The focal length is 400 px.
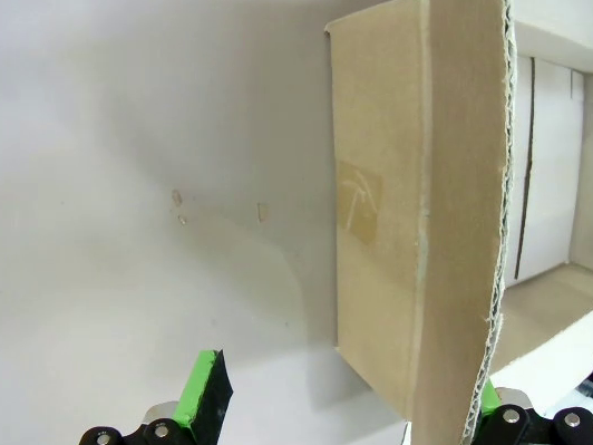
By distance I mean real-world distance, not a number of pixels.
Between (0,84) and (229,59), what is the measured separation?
143mm

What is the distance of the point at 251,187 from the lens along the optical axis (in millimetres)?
263

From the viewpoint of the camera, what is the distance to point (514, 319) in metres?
0.335

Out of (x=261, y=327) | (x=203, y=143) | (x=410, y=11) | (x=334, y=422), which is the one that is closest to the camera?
(x=410, y=11)

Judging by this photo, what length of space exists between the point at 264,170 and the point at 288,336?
13.0 centimetres

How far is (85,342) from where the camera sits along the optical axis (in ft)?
0.789

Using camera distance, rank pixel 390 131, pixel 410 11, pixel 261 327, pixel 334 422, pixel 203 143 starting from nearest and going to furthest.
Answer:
1. pixel 410 11
2. pixel 390 131
3. pixel 203 143
4. pixel 261 327
5. pixel 334 422

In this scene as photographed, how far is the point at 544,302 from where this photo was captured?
35.3 centimetres

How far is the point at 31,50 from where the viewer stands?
0.186 m

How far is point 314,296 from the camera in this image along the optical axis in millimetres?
305

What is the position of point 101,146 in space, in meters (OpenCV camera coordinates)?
(-0.115, -0.046, 0.219)

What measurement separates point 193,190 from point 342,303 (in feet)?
0.449

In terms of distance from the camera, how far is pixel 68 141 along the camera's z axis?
0.209 m

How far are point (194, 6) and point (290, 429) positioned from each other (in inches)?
13.58

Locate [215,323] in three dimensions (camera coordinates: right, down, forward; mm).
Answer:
(-58, 72, 277)

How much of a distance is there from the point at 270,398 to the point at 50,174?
0.787 feet

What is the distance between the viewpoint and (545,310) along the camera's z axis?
13.31 inches

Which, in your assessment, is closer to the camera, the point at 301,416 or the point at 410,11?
the point at 410,11

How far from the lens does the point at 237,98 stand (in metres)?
0.245

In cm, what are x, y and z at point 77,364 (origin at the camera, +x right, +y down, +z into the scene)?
(-15.4, 9.6, 24.1)

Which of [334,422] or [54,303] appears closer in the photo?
[54,303]

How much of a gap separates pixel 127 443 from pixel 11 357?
0.201m

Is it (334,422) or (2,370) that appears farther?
(334,422)
